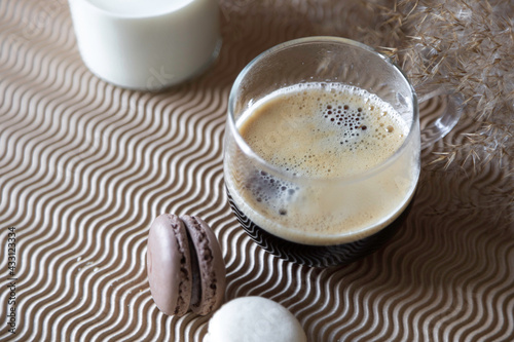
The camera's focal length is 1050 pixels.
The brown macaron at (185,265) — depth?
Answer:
Approx. 450 millimetres.
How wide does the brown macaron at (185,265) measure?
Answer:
Approx. 44 millimetres.
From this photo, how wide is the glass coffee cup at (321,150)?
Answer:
Approx. 98 millimetres.
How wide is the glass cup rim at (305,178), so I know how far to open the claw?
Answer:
Approx. 78 millimetres.
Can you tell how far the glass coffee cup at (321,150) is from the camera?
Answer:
Approx. 462 millimetres.
